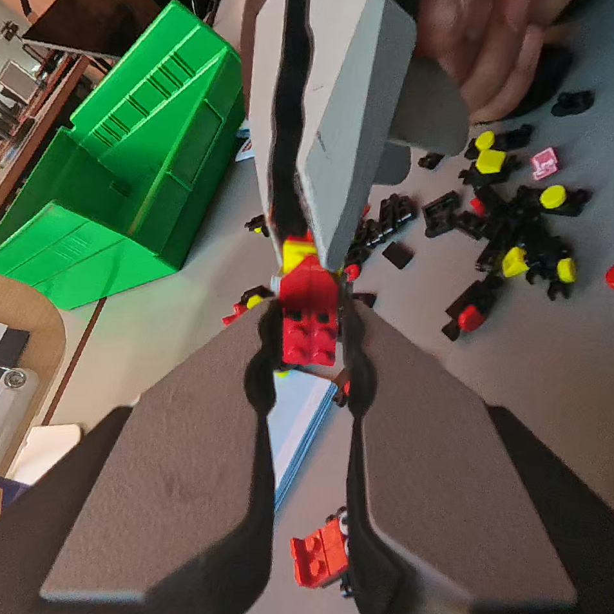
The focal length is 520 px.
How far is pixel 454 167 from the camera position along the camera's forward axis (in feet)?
0.798

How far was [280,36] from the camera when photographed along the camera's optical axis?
0.170 metres

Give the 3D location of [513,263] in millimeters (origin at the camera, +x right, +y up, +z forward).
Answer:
(73, 14, 184)

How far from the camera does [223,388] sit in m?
0.097

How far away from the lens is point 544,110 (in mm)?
223

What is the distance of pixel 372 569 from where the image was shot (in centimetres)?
6.9

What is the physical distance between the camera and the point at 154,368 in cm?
36.0

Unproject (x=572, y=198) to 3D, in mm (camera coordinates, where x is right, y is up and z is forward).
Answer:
(91, 36, 181)

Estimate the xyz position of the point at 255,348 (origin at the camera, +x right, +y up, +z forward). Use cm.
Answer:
(-1.1, -0.9, 10.9)

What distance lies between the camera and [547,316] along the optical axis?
16.8cm

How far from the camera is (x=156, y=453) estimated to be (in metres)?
0.082

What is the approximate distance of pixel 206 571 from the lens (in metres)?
0.064
